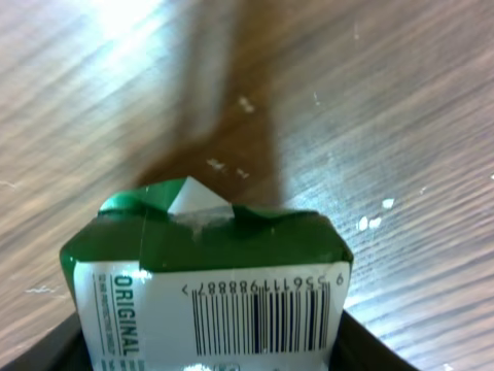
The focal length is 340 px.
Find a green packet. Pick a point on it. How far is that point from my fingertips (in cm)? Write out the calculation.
Where the fingertips would meet: at (208, 307), depth ≈ 9.5 cm
Green packet: at (208, 278), depth ≈ 6.1 cm
Ahead = object depth - fingertip depth = 6.1 - 9.5 = -3.4 cm
Right of the fingertips ≈ 0.0 cm
Down from the fingertips ≈ -1.8 cm
Total distance = sqrt(ahead^2 + right^2 + down^2) = sqrt((-3.4)^2 + 0.0^2 + (-1.8)^2) = 3.8 cm
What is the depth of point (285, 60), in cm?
8.7
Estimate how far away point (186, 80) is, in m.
0.090
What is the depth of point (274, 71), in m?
0.088
